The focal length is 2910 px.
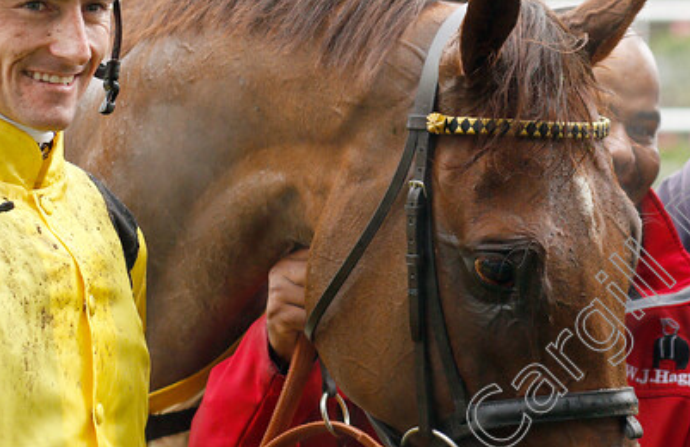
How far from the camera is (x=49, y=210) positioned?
3.96m

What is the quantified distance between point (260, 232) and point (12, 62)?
1199mm

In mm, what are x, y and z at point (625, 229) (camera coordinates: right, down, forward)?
(422, 9, 4371)

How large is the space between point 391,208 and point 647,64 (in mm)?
1874

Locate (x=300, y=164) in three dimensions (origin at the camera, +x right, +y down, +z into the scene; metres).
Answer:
(-0.07, -0.10, 4.72)

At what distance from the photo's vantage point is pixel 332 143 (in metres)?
4.63

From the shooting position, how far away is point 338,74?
182 inches

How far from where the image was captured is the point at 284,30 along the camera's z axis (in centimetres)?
478

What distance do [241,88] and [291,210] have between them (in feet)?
0.72

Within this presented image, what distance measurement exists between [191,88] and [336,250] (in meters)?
0.56

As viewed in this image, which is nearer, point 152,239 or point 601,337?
point 601,337

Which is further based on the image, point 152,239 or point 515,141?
point 152,239

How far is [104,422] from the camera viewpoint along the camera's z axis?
3.84 m

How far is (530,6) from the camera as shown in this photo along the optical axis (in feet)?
14.8

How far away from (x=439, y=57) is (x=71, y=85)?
754mm

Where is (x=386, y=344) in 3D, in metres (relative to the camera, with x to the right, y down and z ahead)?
(0.06, 0.19, 4.44)

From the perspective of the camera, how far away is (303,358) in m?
5.02

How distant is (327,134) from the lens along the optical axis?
4.64 m

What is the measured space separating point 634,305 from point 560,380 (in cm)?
69

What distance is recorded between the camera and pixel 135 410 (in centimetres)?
402
